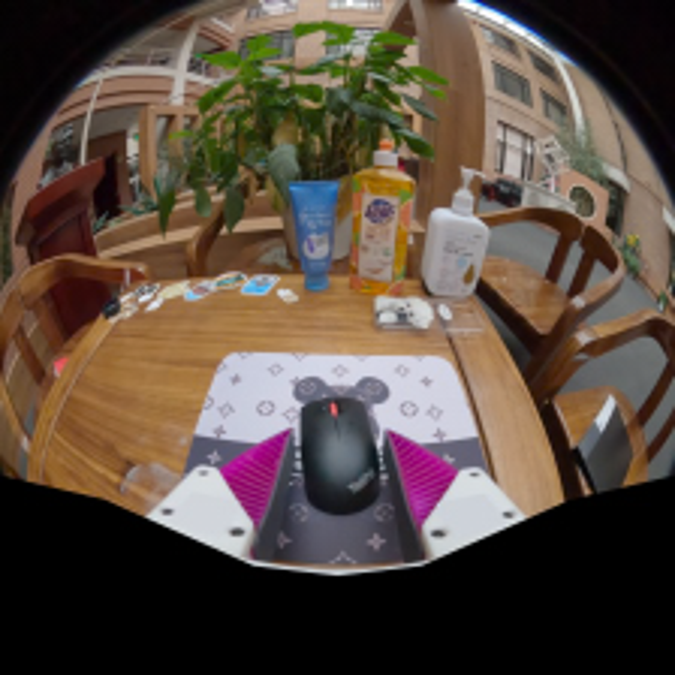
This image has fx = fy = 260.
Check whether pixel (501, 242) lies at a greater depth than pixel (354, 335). Yes
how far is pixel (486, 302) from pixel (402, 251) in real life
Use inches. Close to 25.7 inches.
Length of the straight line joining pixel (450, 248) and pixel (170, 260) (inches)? They're about 65.8 inches apart.
